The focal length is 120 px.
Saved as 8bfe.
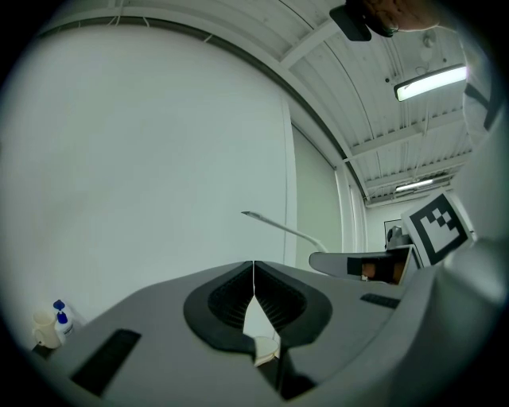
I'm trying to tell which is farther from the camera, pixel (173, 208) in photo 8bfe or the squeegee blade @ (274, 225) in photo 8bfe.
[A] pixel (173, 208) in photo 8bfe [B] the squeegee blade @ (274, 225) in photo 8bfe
B
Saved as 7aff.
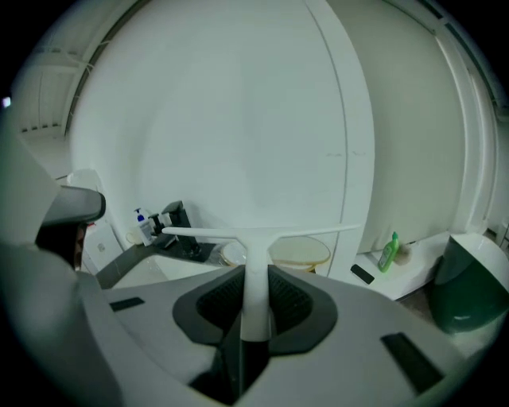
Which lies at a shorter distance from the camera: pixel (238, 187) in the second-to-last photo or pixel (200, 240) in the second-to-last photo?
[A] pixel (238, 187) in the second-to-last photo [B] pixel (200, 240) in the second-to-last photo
B
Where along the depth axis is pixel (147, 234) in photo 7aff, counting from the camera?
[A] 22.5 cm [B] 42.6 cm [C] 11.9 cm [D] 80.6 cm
B
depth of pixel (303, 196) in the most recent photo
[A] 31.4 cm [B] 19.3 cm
A
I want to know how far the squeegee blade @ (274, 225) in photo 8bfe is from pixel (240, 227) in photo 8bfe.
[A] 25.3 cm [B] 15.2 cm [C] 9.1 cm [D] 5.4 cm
B
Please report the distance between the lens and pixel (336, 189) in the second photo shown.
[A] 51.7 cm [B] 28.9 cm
B
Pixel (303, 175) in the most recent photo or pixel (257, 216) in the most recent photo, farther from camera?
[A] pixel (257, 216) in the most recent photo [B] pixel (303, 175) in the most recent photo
A
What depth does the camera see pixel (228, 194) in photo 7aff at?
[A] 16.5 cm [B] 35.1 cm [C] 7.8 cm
B
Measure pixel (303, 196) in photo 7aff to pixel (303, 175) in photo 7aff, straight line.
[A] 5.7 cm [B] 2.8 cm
A
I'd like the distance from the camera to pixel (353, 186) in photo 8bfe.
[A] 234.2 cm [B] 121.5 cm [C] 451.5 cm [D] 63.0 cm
A
